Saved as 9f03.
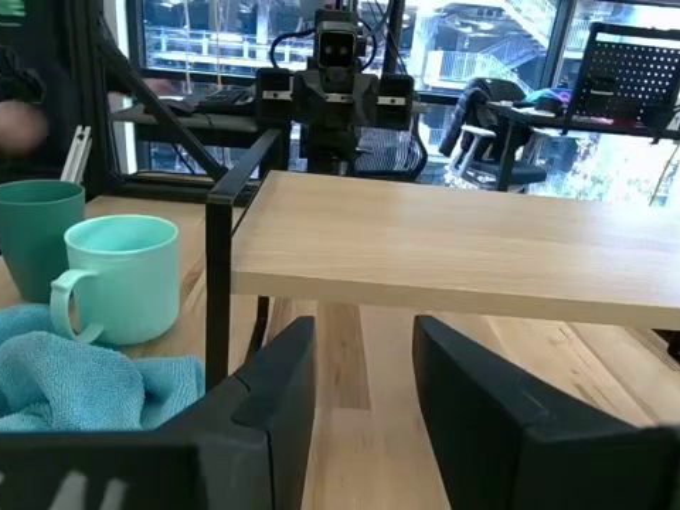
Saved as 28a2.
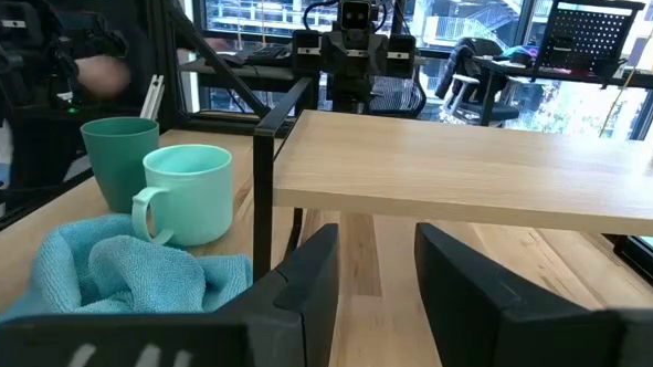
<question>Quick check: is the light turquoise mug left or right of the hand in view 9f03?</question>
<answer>left</answer>
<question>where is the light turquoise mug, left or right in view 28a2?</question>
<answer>left</answer>
